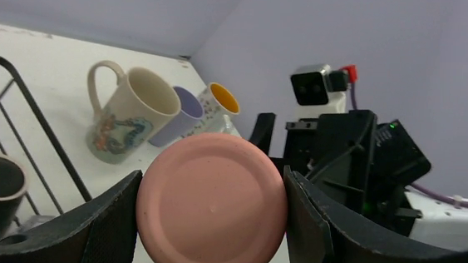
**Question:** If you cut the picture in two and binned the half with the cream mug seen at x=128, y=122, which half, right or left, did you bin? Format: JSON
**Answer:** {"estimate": "left"}

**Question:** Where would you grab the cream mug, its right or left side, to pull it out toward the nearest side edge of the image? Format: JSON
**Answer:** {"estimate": "left"}

